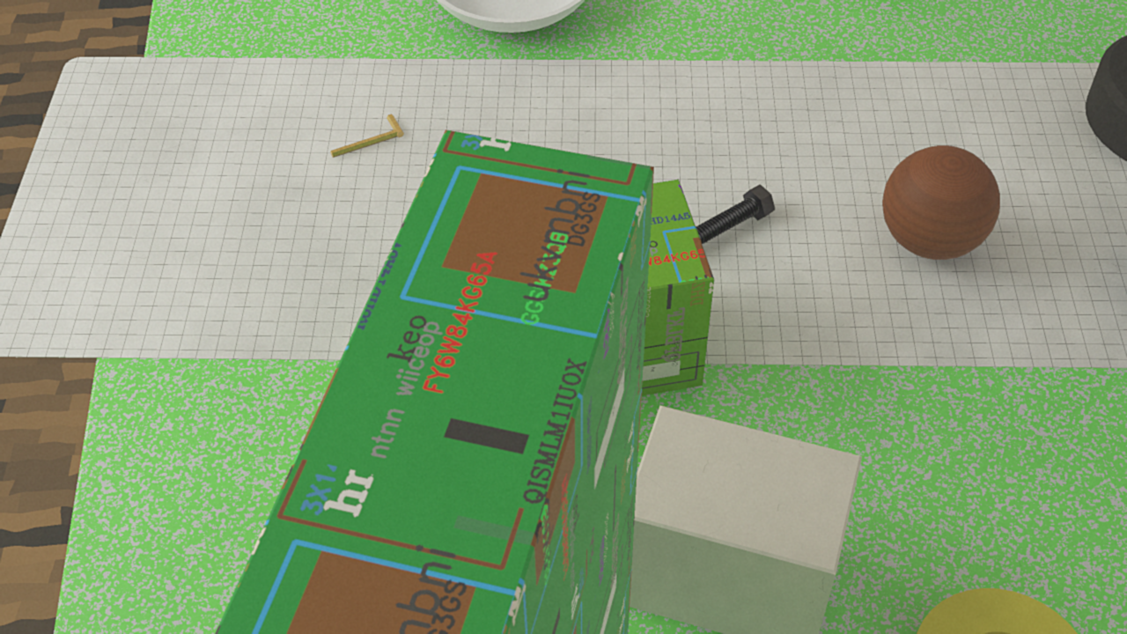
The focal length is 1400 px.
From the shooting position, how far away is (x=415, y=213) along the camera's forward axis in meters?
0.34

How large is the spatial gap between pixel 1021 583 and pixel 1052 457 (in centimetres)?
6.9

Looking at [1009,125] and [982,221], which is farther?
[1009,125]

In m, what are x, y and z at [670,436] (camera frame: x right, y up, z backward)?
(0.043, -0.047, -0.559)

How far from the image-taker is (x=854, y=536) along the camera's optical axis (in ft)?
2.01

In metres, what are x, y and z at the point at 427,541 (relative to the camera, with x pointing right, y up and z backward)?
(-0.028, -0.045, -0.285)

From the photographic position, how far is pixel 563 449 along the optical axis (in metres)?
0.30

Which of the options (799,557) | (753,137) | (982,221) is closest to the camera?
(799,557)

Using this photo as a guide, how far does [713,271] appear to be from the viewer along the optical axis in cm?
70.8

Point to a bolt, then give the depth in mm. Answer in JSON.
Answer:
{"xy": [738, 213], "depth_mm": 718}

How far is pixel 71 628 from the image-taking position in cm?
58.8

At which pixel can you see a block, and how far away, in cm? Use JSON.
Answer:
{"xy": [738, 526], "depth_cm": 53.3}

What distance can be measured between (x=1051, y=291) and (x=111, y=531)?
46.1cm

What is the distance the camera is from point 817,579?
0.53 metres

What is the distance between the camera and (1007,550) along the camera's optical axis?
0.61m

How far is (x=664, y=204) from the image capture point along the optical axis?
63.0cm

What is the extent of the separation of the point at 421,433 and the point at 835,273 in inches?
17.36

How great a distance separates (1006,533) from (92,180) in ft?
1.63

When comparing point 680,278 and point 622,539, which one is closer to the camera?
point 622,539
